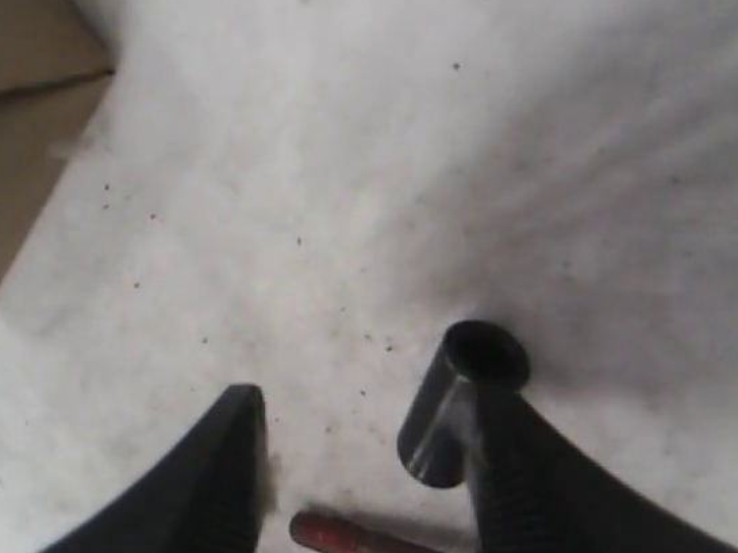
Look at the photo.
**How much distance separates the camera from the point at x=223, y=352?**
Estimated at 19.2 cm.

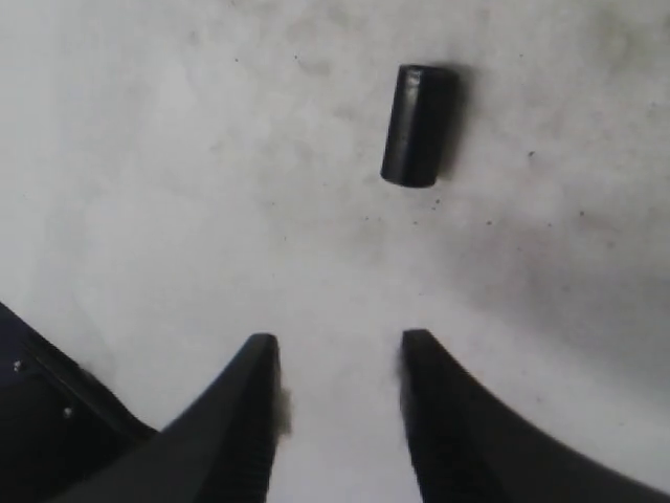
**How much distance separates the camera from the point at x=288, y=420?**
Estimated at 24.9 cm.

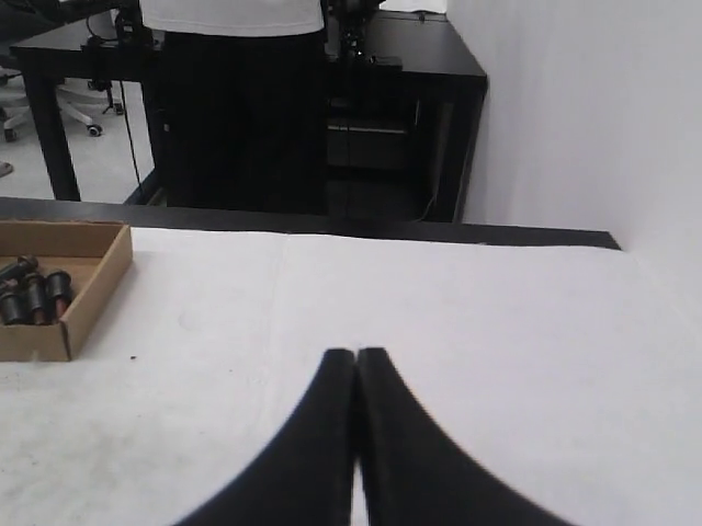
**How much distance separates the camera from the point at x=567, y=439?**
Estimated at 39.1 cm.

